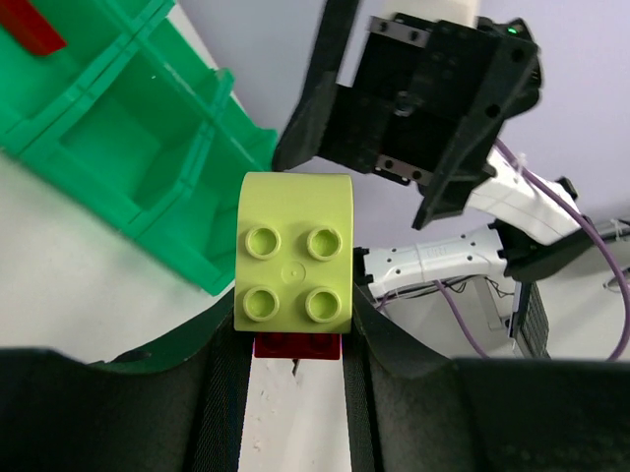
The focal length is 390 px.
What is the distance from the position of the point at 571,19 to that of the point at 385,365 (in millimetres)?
771

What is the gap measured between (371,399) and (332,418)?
2.176ft

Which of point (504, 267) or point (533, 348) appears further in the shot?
point (533, 348)

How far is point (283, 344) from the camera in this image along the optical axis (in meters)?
0.115

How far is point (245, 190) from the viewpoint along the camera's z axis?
0.348 ft

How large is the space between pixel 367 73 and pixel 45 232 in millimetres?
309

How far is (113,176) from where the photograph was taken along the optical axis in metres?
0.423

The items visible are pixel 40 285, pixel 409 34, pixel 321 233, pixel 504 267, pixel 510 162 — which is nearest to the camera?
pixel 321 233

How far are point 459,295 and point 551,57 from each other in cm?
53.9

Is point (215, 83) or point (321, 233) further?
point (215, 83)

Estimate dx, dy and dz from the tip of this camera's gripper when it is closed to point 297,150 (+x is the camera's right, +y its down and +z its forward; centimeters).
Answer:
(-0.3, -6.9, 7.7)

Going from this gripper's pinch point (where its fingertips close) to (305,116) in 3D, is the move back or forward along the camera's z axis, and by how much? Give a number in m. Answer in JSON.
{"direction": "forward", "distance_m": 0.065}

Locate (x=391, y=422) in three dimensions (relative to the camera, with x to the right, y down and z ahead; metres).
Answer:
(0.011, 0.027, 0.055)

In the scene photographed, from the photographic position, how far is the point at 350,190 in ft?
0.354

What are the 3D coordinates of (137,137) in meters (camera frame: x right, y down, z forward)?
(-0.219, -0.126, 0.476)

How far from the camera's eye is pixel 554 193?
0.448m

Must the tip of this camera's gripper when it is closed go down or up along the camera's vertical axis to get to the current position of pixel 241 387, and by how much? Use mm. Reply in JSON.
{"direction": "down", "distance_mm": 27}

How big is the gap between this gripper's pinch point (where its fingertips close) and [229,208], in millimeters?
421

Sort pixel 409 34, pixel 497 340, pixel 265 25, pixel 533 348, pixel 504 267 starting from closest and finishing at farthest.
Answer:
pixel 409 34
pixel 504 267
pixel 265 25
pixel 533 348
pixel 497 340

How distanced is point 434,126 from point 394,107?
0.090ft

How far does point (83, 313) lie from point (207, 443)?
0.328 m

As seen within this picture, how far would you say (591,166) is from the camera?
73.6 centimetres

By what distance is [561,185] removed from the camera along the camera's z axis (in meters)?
0.482

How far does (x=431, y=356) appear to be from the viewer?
7.7cm

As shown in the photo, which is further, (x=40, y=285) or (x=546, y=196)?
(x=546, y=196)

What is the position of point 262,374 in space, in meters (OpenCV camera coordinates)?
(-0.070, 0.185, 0.523)

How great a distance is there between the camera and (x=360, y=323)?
0.098m
